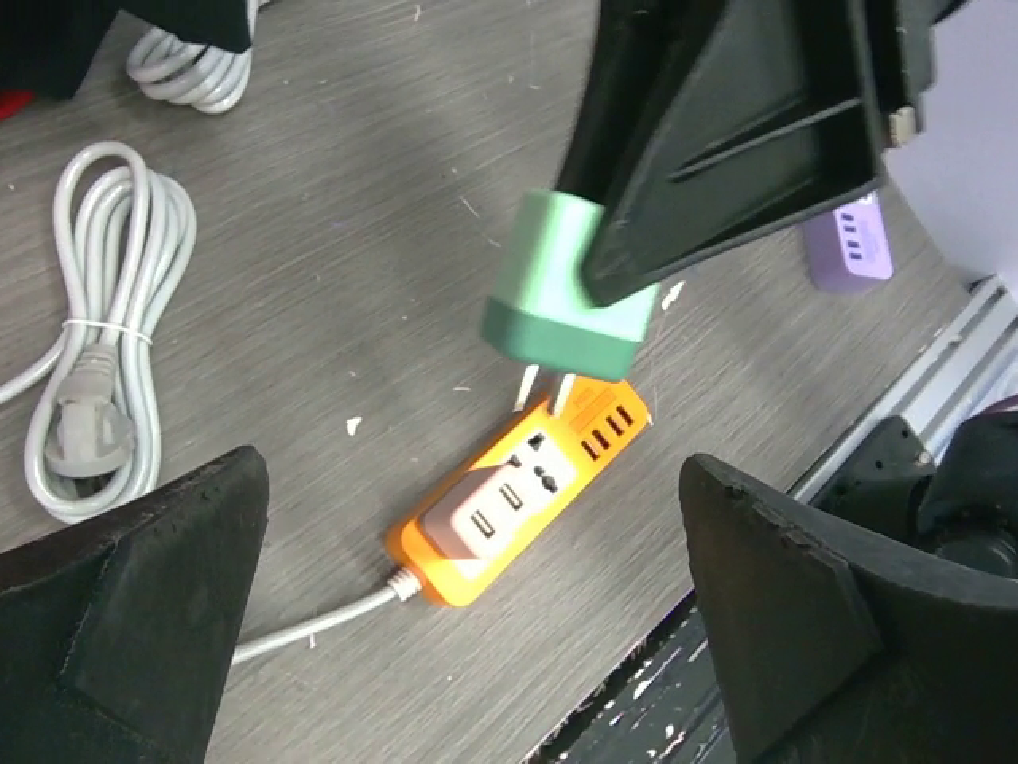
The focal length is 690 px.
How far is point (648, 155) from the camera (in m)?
0.17
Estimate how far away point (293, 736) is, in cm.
31.1
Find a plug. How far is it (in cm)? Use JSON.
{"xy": [571, 290], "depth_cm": 17.9}
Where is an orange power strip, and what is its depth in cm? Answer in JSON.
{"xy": [517, 495], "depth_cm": 29.9}
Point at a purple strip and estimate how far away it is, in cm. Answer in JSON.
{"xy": [851, 239], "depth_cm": 49.9}
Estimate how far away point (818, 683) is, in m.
0.09
